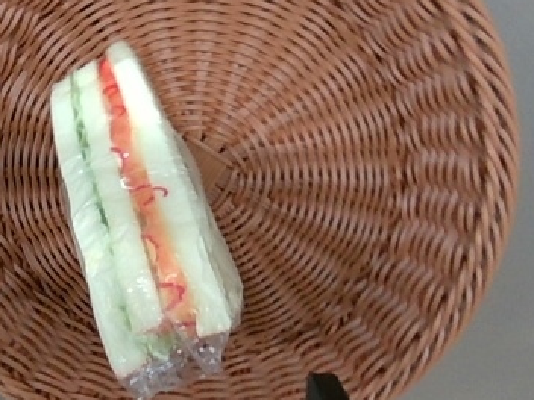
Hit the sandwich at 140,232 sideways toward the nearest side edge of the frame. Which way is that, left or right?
Left.
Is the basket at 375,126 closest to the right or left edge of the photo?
Right.
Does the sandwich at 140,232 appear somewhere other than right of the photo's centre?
Yes.
